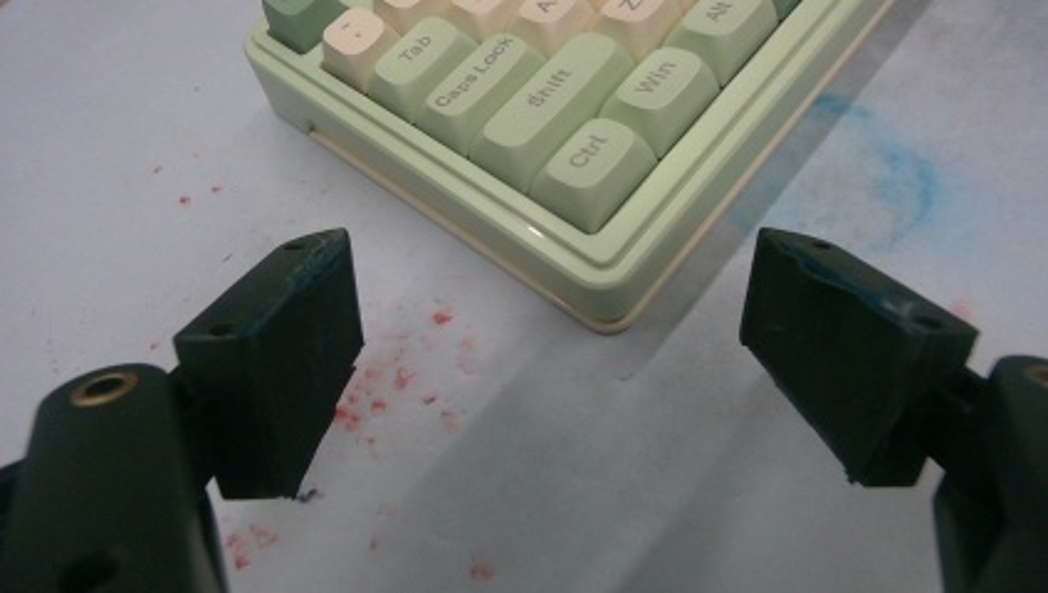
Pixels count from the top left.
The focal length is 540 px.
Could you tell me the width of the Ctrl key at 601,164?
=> Approx. 2.2 centimetres
